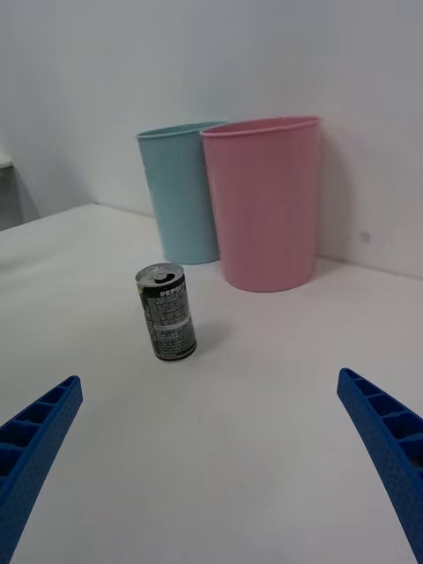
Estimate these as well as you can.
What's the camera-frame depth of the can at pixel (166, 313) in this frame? 14 inches.
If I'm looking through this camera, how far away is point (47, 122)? 45 inches.
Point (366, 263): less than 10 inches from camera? No.
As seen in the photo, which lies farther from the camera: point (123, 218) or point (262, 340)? Point (123, 218).
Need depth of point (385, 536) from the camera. 9 inches.
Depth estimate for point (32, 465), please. 4 inches.
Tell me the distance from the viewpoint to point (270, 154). 16 inches.
